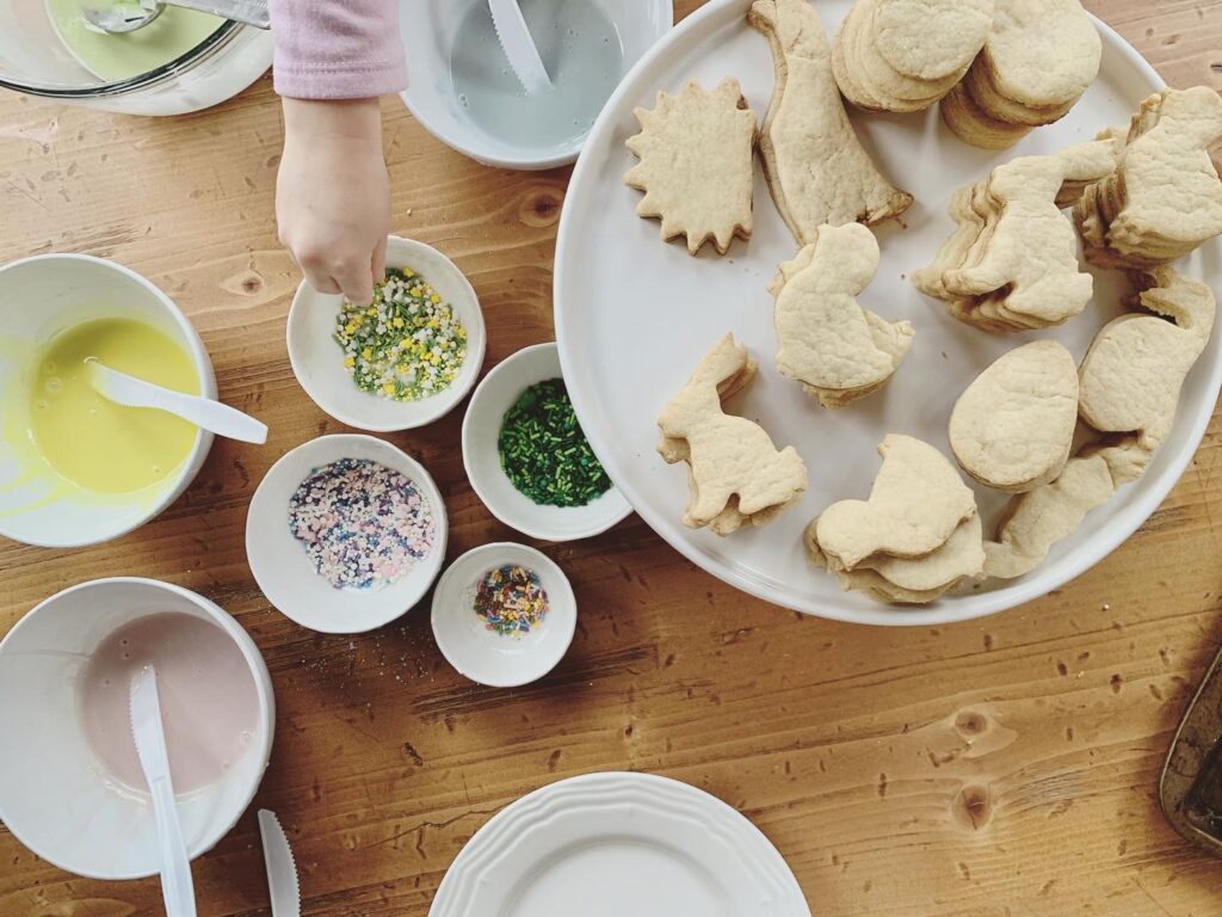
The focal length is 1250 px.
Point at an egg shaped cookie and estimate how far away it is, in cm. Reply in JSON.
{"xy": [1018, 418], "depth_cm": 47.9}
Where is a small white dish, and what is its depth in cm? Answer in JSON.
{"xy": [297, 565], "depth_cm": 61.0}
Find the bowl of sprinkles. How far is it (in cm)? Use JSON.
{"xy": [346, 535], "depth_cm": 61.3}
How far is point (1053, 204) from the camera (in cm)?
47.2
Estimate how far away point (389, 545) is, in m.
0.61
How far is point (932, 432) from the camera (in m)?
0.51
